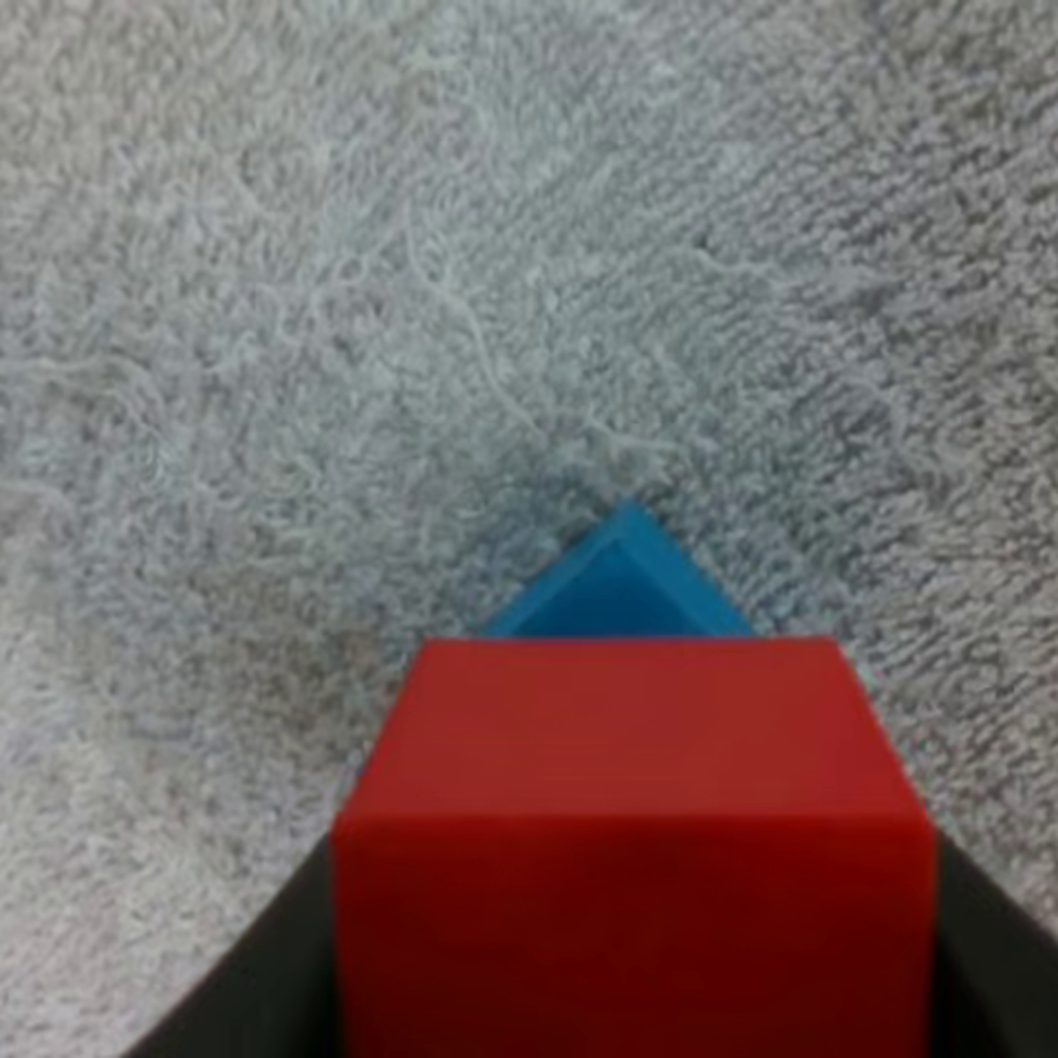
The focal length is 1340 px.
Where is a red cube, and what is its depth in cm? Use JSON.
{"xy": [629, 847], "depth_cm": 8.6}
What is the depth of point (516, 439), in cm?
18.1
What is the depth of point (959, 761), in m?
0.18
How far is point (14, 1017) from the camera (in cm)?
19.7
